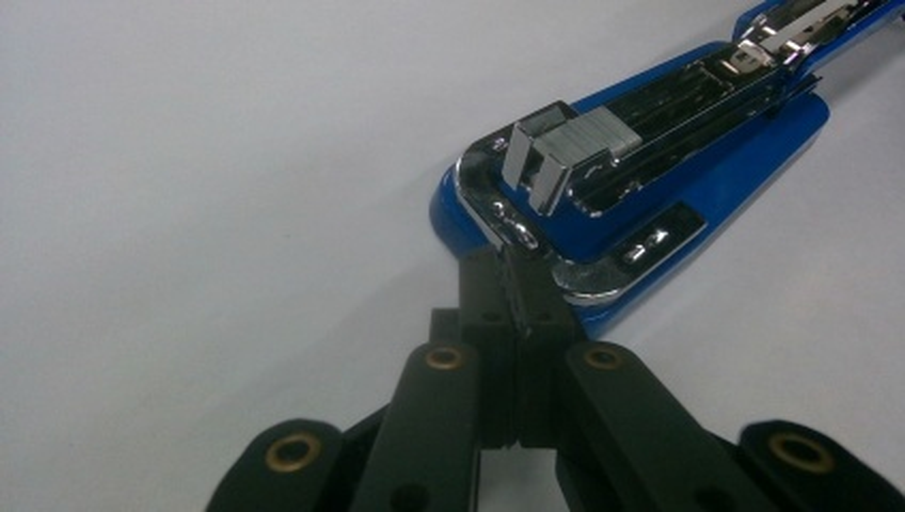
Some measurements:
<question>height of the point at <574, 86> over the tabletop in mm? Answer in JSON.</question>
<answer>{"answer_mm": 0}</answer>
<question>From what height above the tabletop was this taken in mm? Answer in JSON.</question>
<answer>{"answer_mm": 105}</answer>
